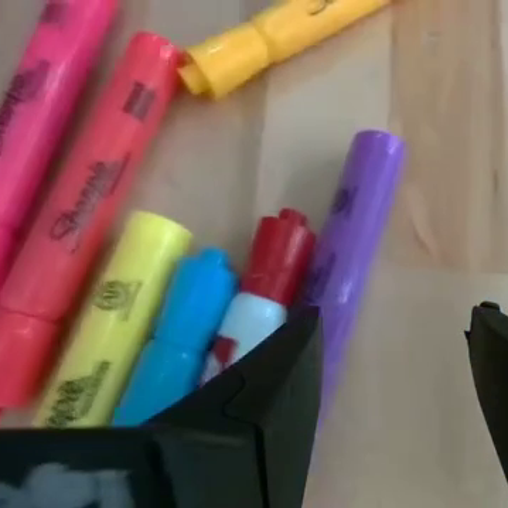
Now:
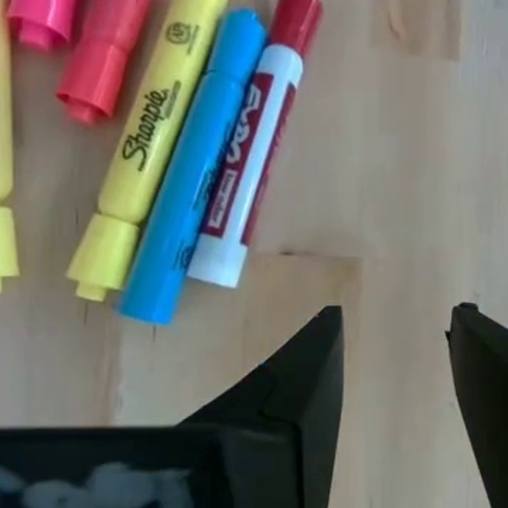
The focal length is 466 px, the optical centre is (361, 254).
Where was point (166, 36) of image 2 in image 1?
[99, 297]
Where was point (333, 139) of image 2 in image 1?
[332, 409]
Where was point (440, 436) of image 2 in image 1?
out of view
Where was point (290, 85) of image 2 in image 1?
hidden
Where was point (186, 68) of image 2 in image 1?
[119, 341]
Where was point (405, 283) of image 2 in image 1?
out of view
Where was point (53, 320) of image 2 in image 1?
out of view
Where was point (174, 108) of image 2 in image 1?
[99, 399]
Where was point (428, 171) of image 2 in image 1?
[476, 447]
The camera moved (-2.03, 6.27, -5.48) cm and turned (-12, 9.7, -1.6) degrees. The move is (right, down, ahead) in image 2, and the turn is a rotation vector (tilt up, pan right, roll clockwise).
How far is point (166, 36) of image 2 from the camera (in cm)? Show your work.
In image 1: (99, 297)
Lens distortion: small
Without the rotation = (99, 297) rotated by (12, -9.7, 1.6) degrees = (-19, 189)
Shift in x = -19 - 166 = -185 px
Pixels from centre = -19 - 361 = -380 px
Depth = (focal length * move right - pixels from centre * move ahead) / shift = (466 * (-2.03) - (-380) * (-5.48)) / (-185) = (-945.98 - 2082.4) / (-185) = -3028.38 / (-185) = 16.4 cm
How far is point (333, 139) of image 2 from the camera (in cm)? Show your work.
In image 1: (332, 409)
Lens distortion: small
Without the rotation = (332, 409) rotated by (12, -9.7, 1.6) degrees = (251, 307)
Shift in y = 307 - 139 = 168 px
Pixels from centre = 307 - 254 = 53 px
Depth = (focal length * move down - pixels from centre * move ahead) / shift = (466 * 6.27 - 53 * (-5.48)) / 168 = (2921.82 - (-290.44)) / 168 = 3212.26 / 168 = 19.1 cm
